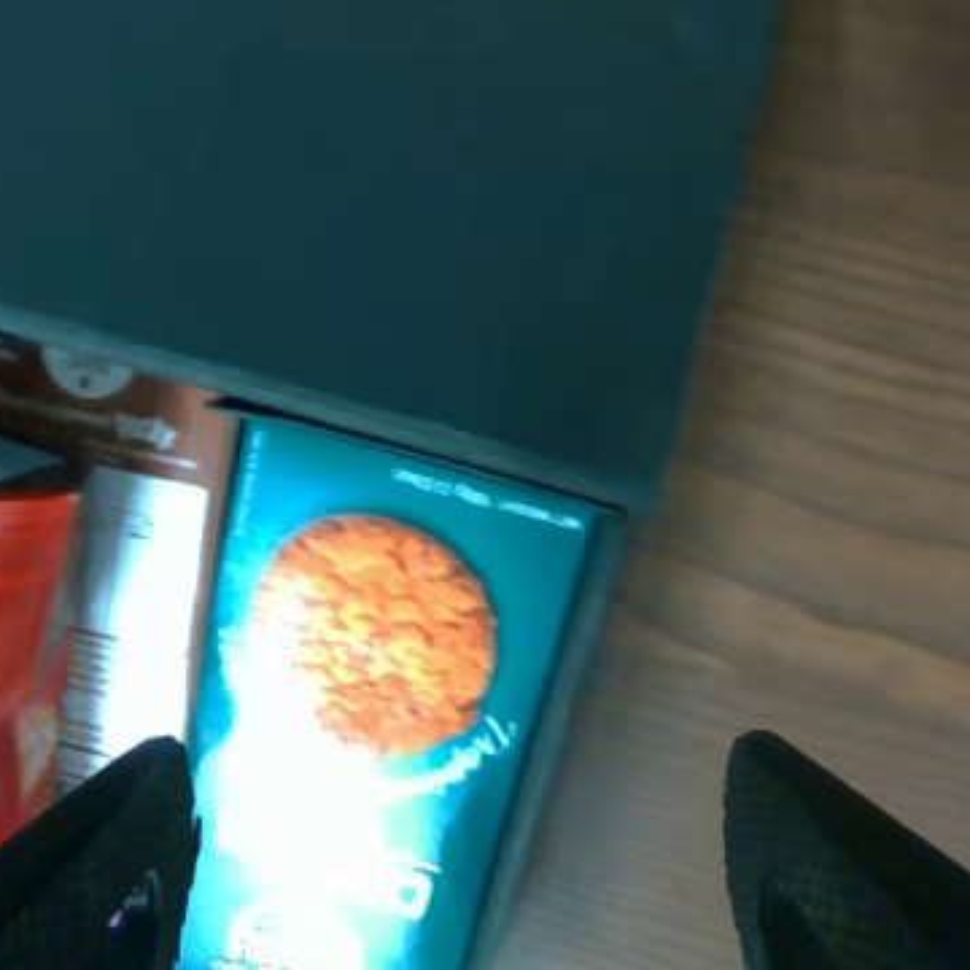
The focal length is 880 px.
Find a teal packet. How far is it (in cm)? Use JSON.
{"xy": [397, 577], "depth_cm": 18.9}
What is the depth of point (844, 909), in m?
0.07
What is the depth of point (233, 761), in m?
0.20
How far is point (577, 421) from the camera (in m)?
0.14
